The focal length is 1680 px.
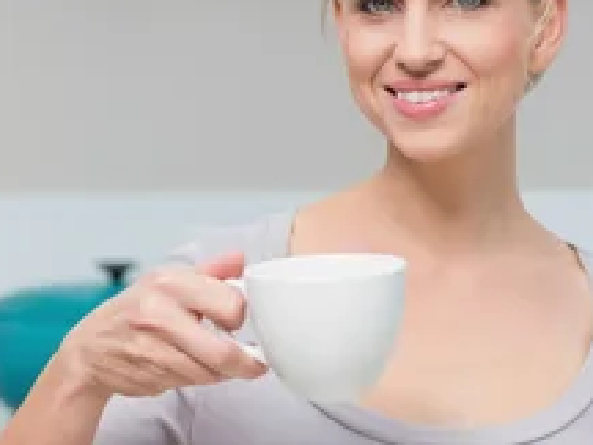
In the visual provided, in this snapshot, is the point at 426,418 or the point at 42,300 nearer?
the point at 426,418

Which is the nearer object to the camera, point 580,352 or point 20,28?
point 580,352

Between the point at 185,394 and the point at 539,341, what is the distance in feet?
0.86

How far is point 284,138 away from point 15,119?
1.30 feet

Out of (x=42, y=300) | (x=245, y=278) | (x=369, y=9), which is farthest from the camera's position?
(x=42, y=300)

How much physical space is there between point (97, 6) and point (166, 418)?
1.41 m

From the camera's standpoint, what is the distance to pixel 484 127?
3.63 feet

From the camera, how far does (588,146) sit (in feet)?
8.02

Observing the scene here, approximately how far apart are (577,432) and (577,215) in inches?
52.2

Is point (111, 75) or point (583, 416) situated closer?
point (583, 416)

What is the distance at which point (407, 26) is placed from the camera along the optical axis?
1.08 metres

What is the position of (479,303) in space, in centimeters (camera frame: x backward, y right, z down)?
(-122, 13, 6)

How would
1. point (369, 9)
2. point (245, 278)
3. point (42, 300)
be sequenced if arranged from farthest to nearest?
point (42, 300)
point (369, 9)
point (245, 278)

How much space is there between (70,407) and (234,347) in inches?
5.3

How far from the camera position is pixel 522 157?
2.45m

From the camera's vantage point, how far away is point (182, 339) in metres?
0.94

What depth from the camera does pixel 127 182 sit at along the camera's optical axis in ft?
8.15

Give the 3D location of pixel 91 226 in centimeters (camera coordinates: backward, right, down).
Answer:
(-248, -30, 1)

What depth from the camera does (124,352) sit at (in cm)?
97

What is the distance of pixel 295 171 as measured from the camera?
8.09 feet

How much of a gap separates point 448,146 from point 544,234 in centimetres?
22

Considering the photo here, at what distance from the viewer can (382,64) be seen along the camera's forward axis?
3.56ft

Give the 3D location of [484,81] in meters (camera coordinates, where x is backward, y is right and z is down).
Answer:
(-1.09, 0.12, -0.09)
